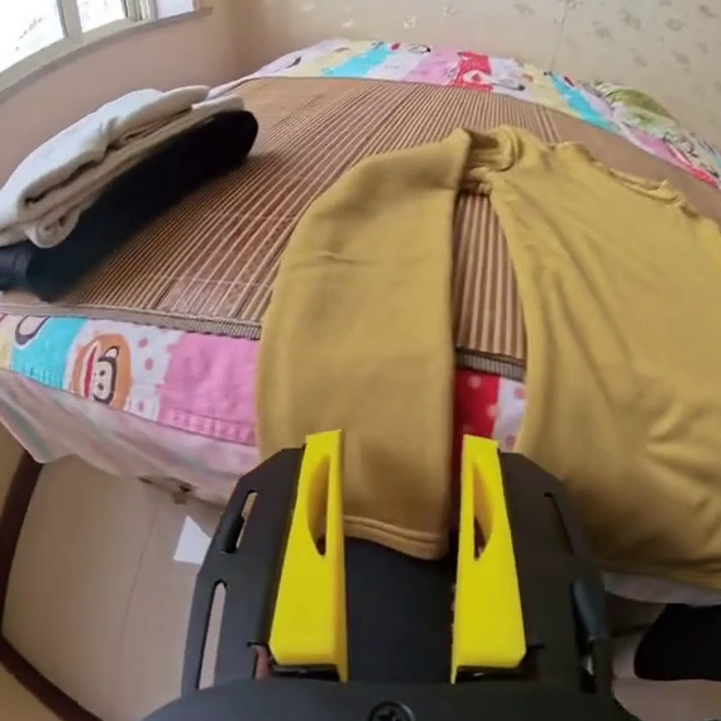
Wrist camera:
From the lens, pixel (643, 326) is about 9.8 inches away.
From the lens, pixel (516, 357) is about 8.7 inches away.
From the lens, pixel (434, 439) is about 7.7 inches away.
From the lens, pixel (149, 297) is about 11.5 inches away.
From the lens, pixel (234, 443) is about 9.2 inches away.
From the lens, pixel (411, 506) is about 7.5 inches away.
